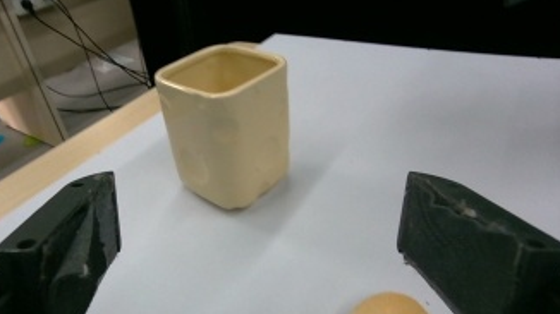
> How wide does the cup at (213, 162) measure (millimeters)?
98
